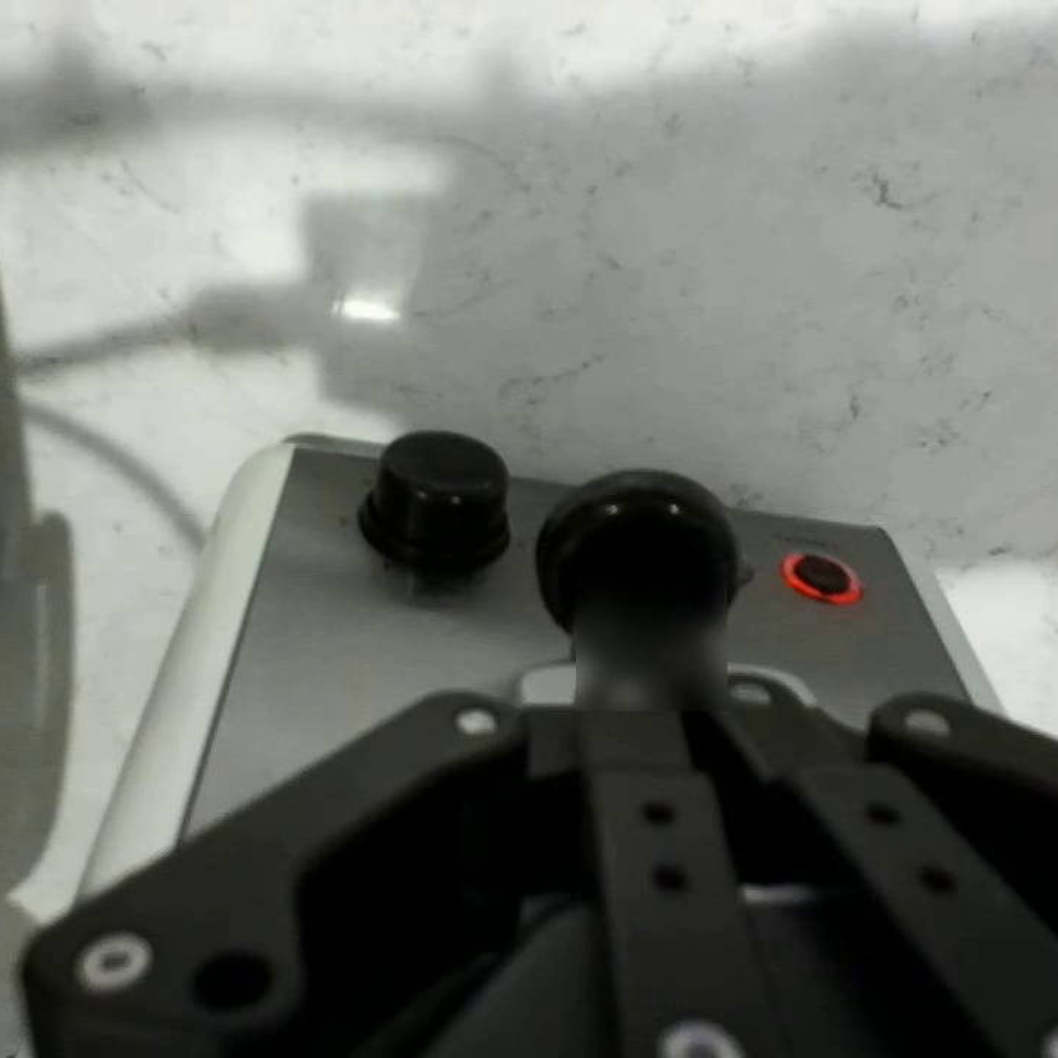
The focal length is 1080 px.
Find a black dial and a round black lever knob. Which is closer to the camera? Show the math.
Black dial: pixel (440, 492), depth ≈ 19.3 cm
Round black lever knob: pixel (639, 516), depth ≈ 16.3 cm
Compare the depths: 16.3 < 19.3
Closer to the camera: round black lever knob
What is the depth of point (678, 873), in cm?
8.9
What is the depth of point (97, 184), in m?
0.220
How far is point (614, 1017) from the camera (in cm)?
7.2
